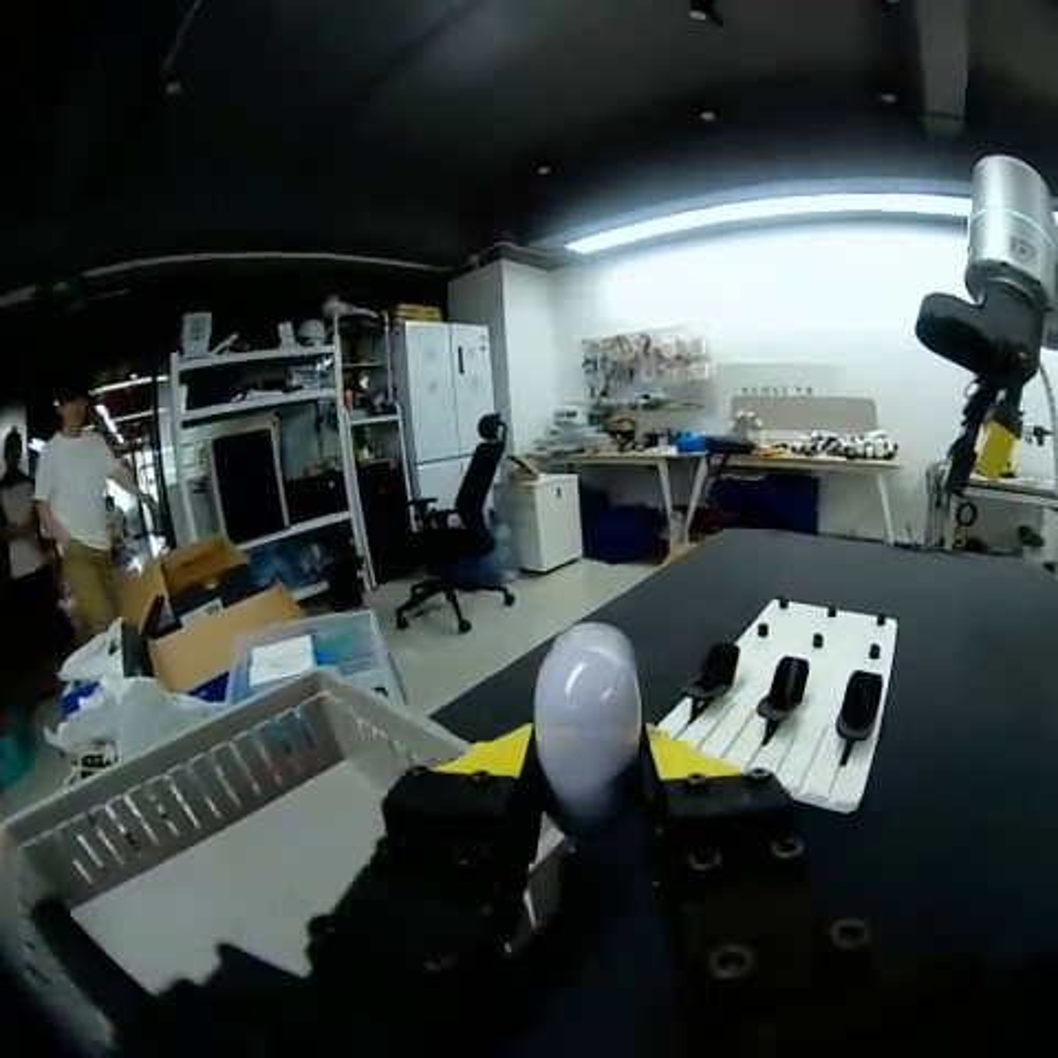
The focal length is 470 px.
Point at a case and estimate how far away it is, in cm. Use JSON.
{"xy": [591, 699], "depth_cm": 8.9}
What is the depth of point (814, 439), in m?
2.659
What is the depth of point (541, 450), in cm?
367.6
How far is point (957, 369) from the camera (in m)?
2.163
